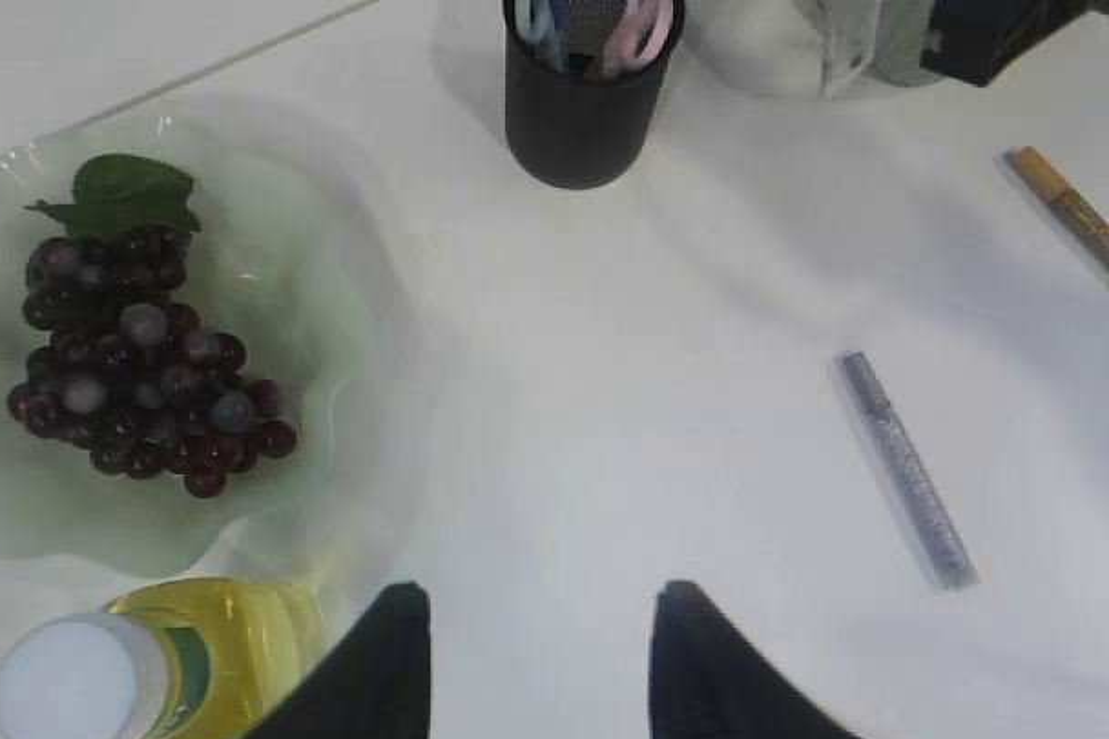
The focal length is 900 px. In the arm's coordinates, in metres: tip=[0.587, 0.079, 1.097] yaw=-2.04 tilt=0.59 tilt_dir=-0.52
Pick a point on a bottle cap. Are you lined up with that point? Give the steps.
Bottle cap: pixel (81, 692)
Going straight down, the gripper lands at: (510, 617)
Gap right in the picture ≈ -0.117 m
Gap up in the picture ≈ -0.018 m
Picture right, in the arm's axes = (cos(yaw), sin(yaw)) = (cos(-2.04), sin(-2.04)) = (-0.452, -0.892)
Picture up, in the arm's axes = (-sin(yaw), cos(yaw)) = (0.892, -0.452)
Move = gap right × picture right + gap up × picture up = -0.117 × (-0.452, -0.892) + (-0.018) × (0.892, -0.452) = (0.037, 0.113) m
Target = tip + move = (0.587, 0.079) + (0.037, 0.113) = (0.624, 0.192) m
Distance to move = √(0.037² + 0.113²) = 0.119 m
Lined up (within 0.02 m)? 0.119 ≥ 0.02, so no
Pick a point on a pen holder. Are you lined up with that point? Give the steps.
Pen holder: pixel (575, 132)
Going straight down, the gripper lands at: (510, 617)
Gap right in the picture ≈ 0.029 m
Gap up in the picture ≈ 0.233 m
Picture right, in the arm's axes = (cos(yaw), sin(yaw)) = (cos(-2.04), sin(-2.04)) = (-0.452, -0.892)
Picture up, in the arm's axes = (-sin(yaw), cos(yaw)) = (0.892, -0.452)
Move = gap right × picture right + gap up × picture up = 0.029 × (-0.452, -0.892) + 0.233 × (0.892, -0.452) = (0.195, -0.131) m
Target = tip + move = (0.587, 0.079) + (0.195, -0.131) = (0.782, -0.052) m
Distance to move = √(0.195² + (-0.131)²) = 0.235 m
Lined up (within 0.02 m)? 0.235 ≥ 0.02, so no
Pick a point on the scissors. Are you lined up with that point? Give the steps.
Scissors: pixel (637, 41)
Going straight down, the gripper lands at: (510, 617)
Gap right in the picture ≈ 0.054 m
Gap up in the picture ≈ 0.255 m
Picture right, in the arm's axes = (cos(yaw), sin(yaw)) = (cos(-2.04), sin(-2.04)) = (-0.452, -0.892)
Picture up, in the arm's axes = (-sin(yaw), cos(yaw)) = (0.892, -0.452)
Move = gap right × picture right + gap up × picture up = 0.054 × (-0.452, -0.892) + 0.255 × (0.892, -0.452) = (0.203, -0.163) m
Target = tip + move = (0.587, 0.079) + (0.203, -0.163) = (0.790, -0.084) m
Distance to move = √(0.203² + (-0.163)²) = 0.260 m
Lined up (within 0.02 m)? 0.260 ≥ 0.02, so no
